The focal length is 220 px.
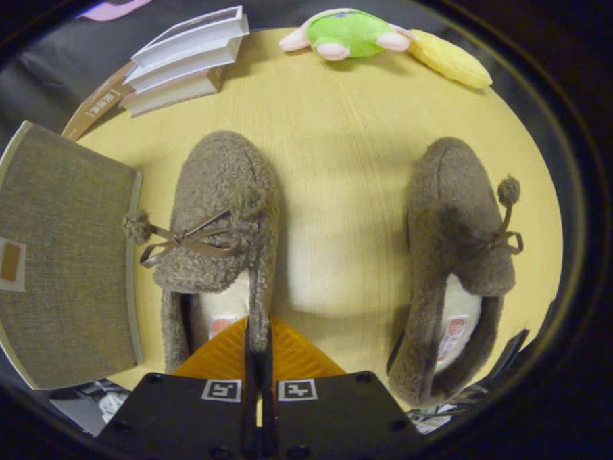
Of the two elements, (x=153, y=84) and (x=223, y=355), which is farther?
(x=153, y=84)

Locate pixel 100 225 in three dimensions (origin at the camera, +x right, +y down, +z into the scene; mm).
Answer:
(-198, -7, 147)

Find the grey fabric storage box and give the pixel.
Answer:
(61,255)

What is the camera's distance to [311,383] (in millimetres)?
65

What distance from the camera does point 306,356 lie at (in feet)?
0.308

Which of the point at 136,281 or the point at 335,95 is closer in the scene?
the point at 136,281

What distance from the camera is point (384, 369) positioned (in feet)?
0.521

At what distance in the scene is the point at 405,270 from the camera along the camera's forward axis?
0.179 metres

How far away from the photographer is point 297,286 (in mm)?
179

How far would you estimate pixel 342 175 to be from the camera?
20.0 cm

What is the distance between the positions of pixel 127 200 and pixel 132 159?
3.30 inches

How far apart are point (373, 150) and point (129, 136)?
341 mm

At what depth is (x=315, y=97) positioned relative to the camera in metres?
0.226

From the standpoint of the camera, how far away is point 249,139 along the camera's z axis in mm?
214

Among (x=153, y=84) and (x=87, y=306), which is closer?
(x=87, y=306)

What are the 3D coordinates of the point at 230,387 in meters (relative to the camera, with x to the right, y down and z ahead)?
(-0.024, 0.067, 0.058)

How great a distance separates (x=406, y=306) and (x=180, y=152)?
0.299m

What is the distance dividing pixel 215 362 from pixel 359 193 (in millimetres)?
183
